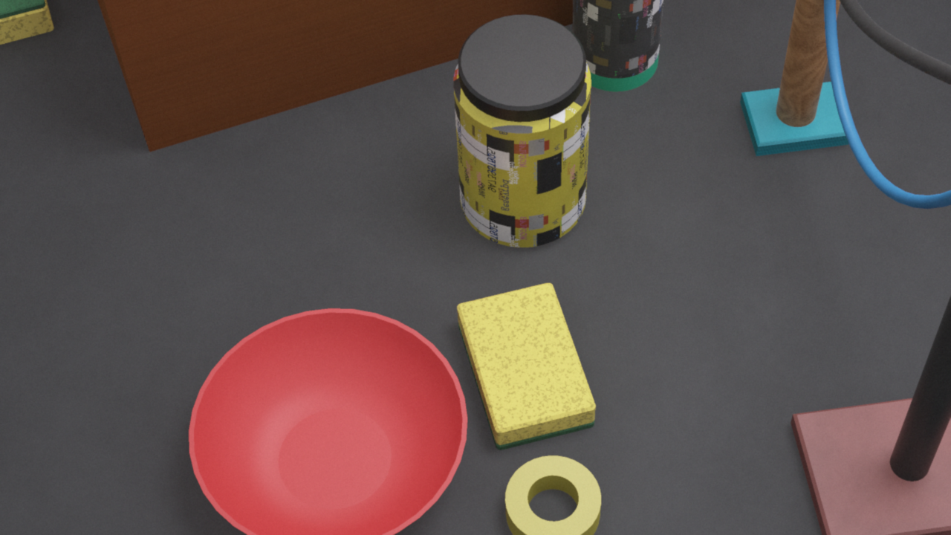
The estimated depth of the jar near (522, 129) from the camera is 106cm.
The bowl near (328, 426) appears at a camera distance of 109cm.
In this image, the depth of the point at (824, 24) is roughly 112cm.
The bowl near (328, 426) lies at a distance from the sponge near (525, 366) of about 14cm.
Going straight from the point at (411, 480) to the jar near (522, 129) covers 23cm.
